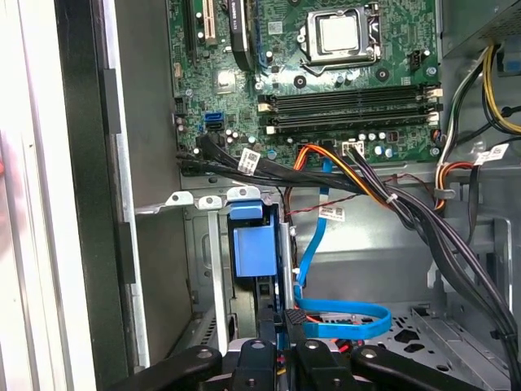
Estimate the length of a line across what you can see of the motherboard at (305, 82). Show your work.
Physical span ≈ 24.6 cm
Edge pixels: (172, 82), (439, 82)
Span in pixels = 439 - 172 = 267 px
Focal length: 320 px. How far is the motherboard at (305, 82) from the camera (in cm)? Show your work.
Distance = focal length * physical span / span in pixels = 320 * 24.6 / 267 = 29.5 cm
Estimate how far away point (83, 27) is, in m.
0.152
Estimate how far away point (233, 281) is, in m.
0.177
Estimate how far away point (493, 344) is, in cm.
24.0
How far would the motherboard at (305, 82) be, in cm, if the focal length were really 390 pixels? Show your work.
Distance = focal length * physical span / span in pixels = 390 * 24.6 / 267 = 35.9 cm
